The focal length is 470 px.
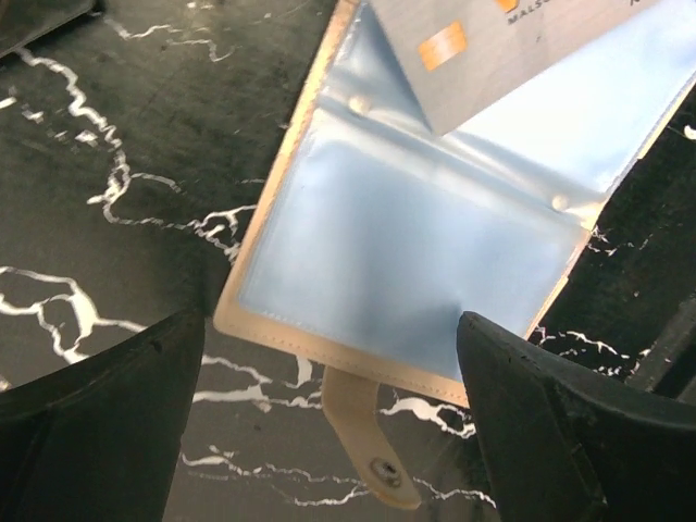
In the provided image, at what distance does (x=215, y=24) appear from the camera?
121mm

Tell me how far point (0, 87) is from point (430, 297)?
5.40 inches

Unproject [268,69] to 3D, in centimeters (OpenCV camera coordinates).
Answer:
(-2.2, -5.2, 12.8)

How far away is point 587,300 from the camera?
174 millimetres

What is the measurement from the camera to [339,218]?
143 mm

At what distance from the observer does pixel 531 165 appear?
142 millimetres

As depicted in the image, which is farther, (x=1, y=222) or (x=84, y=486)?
(x=1, y=222)

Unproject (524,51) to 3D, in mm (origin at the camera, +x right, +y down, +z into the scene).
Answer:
(46, -55, 124)

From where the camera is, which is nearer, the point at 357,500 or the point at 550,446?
the point at 550,446

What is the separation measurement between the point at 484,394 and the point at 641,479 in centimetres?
6.2

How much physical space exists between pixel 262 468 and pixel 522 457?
0.12m

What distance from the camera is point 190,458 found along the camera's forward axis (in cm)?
17.7

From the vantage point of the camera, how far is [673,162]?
0.514ft

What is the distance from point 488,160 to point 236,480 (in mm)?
152

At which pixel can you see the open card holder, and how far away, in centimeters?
(394,249), 15.0 centimeters

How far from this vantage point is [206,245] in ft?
0.47

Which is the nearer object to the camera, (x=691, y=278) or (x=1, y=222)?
(x=1, y=222)

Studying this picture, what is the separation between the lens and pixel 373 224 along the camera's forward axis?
0.14m
